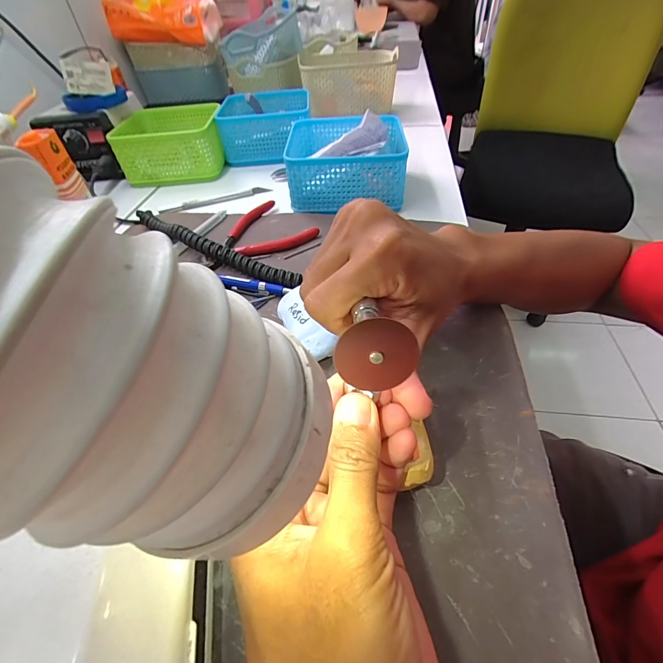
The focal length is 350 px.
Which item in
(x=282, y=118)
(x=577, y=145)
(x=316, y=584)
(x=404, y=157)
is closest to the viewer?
(x=316, y=584)

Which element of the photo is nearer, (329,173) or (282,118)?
(329,173)

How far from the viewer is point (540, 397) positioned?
42.12 inches

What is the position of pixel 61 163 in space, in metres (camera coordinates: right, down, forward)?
(-0.275, -0.172, 0.356)

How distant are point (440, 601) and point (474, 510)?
4.4 cm

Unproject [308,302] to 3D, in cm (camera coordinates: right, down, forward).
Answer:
(-1.2, -1.5, 17.6)

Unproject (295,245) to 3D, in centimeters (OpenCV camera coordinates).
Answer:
(-3.6, -8.6, 35.0)

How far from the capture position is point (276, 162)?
50.2cm

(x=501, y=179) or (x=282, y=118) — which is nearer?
(x=282, y=118)

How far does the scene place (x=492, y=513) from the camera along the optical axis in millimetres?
176

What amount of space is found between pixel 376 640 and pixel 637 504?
425 millimetres

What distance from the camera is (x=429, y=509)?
17.9 cm

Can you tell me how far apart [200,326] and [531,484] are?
7.69 inches

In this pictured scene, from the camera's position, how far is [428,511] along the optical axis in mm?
178

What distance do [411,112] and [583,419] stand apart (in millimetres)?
976

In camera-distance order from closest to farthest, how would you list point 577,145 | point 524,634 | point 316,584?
point 316,584 → point 524,634 → point 577,145

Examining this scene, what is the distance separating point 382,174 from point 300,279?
15.5cm

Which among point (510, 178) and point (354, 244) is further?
point (510, 178)

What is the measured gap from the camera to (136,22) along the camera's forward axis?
570 millimetres

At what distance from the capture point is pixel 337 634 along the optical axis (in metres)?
0.094

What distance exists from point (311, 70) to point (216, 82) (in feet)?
0.746

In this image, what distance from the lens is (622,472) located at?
0.388m

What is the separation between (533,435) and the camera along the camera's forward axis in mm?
203
